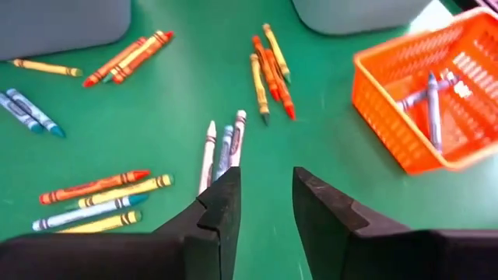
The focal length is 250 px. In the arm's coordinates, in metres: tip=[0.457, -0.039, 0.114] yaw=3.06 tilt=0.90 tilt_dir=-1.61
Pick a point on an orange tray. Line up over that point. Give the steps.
Orange tray: pixel (389, 117)
Where the gripper would land: (268, 230)
Error right in the picture ≈ 0.100 m
Error up in the picture ≈ 0.079 m
Picture right, in the arm's axes = (cos(yaw), sin(yaw)) = (cos(3.06), sin(3.06)) = (-0.997, 0.082)
Picture up, in the arm's axes = (-sin(yaw), cos(yaw)) = (-0.082, -0.997)
Move = error right × picture right + error up × picture up = 0.100 × (-0.997, 0.082) + 0.079 × (-0.082, -0.997) = (-0.106, -0.071) m
Goal = tip + move = (0.457, -0.039) + (-0.106, -0.071) = (0.351, -0.110) m
Length of the move = √((-0.106)² + (-0.071)²) = 0.128 m
Lined up before the move (within 0.02 m)? 0.128 ≥ 0.02, so no
